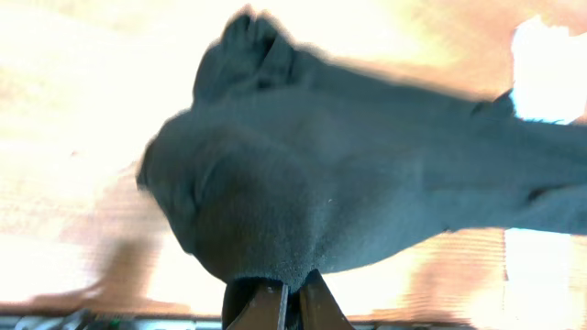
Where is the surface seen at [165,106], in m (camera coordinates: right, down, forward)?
(-0.181, -0.083, 0.416)

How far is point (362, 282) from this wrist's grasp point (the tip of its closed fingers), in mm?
482

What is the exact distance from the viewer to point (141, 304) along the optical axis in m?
0.407

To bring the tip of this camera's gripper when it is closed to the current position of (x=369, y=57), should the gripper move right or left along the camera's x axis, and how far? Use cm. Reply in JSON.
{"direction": "right", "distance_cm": 13.3}

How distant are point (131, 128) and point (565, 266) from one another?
980mm

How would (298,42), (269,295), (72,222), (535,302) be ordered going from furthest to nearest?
(535,302) → (298,42) → (72,222) → (269,295)

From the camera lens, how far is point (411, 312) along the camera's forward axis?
567mm

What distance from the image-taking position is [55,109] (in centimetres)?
37.2

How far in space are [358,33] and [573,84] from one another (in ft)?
2.002

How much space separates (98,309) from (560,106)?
1.008 m

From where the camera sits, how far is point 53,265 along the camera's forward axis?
37.2 centimetres

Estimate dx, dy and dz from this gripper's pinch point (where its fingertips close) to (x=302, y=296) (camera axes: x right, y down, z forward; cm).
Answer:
(0.3, -0.4, -2.7)

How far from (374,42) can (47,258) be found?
589 millimetres

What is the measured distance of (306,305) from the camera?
63 mm

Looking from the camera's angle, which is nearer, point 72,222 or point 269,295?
point 269,295

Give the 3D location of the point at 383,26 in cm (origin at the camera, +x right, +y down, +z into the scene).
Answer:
(16.2, -25.5, 54.0)

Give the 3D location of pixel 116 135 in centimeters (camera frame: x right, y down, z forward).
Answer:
(-23.9, -4.1, 39.5)

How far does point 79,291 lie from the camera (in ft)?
1.251

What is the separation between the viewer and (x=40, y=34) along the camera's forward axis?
36.6 centimetres

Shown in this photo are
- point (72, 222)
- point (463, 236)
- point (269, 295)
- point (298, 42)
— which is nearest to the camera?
point (269, 295)

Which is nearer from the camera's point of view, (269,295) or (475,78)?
(269,295)

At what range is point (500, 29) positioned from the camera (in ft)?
2.116

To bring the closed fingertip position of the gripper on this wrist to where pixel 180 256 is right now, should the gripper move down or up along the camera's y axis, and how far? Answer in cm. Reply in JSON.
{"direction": "down", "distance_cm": 9.5}

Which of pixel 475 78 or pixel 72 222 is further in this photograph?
pixel 475 78

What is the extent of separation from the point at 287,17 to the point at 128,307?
486 mm

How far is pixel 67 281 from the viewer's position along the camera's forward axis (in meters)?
0.377
